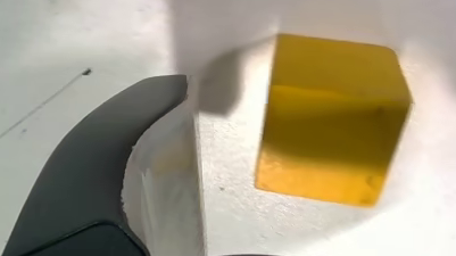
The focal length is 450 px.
Starting from the middle of the photo, should the arm slide right or left to avoid the yellow cube at (329, 118)? Return JSON.

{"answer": "left"}

If every pixel's x were replaced by width minus x, which side would the yellow cube at (329, 118) land on, right or left? Return JSON.

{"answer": "left"}

